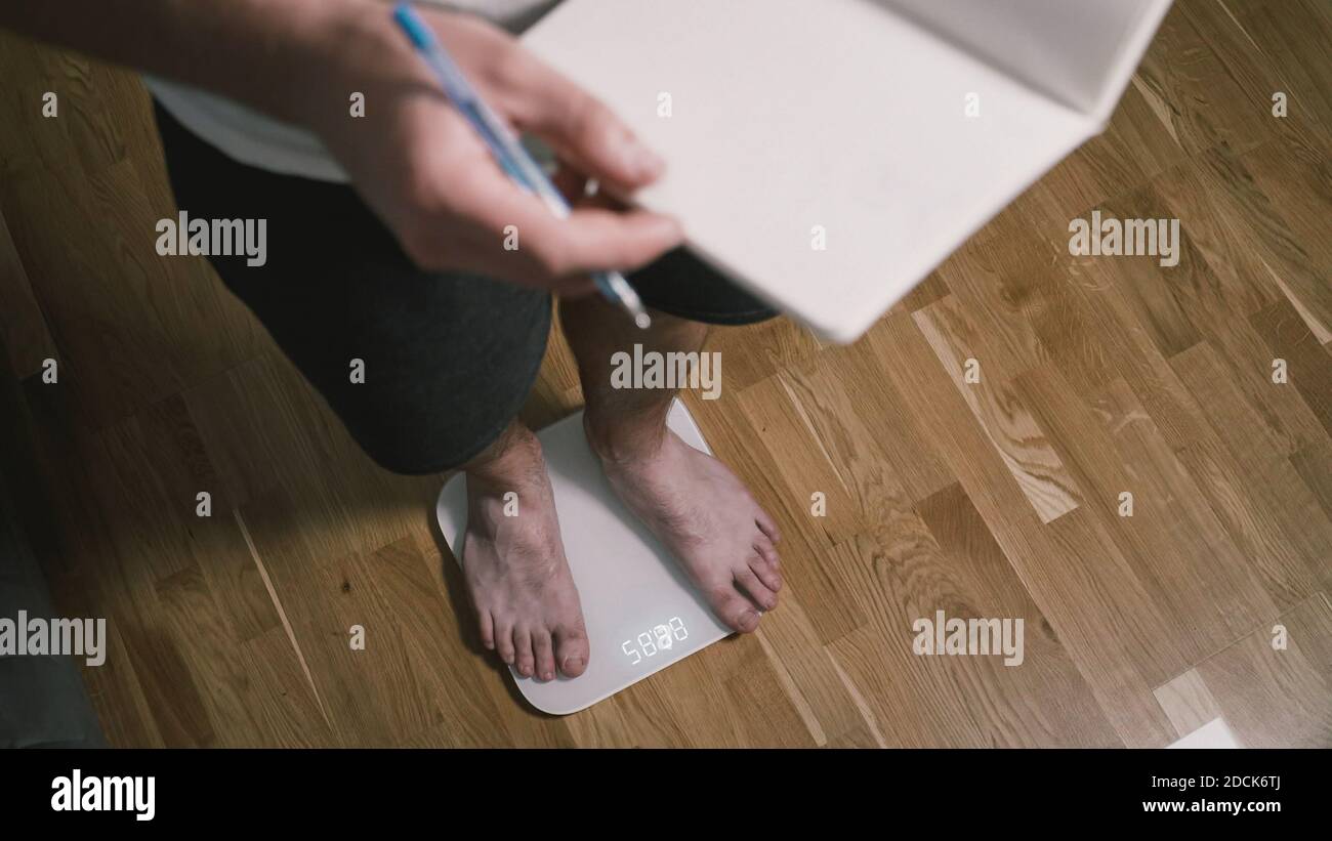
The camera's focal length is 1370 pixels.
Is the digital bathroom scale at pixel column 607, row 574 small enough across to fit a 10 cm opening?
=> nope
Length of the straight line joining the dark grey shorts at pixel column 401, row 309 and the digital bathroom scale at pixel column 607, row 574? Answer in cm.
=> ~51.9 cm
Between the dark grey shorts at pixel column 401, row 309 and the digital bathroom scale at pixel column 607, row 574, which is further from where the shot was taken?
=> the digital bathroom scale
